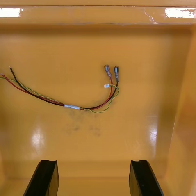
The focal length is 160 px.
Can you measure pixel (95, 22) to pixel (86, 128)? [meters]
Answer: 0.17
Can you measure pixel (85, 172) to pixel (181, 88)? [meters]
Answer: 0.22
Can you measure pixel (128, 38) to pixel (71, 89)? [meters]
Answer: 0.11
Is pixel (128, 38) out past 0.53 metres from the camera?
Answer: no
